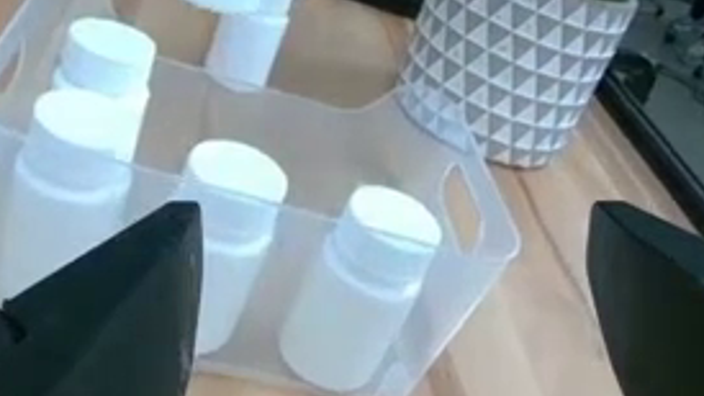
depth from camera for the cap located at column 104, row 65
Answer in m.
0.280 m.

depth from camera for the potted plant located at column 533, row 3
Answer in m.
0.508 m.

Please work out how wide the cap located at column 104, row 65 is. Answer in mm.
29 mm.

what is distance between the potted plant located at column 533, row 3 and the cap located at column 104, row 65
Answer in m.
0.305 m.

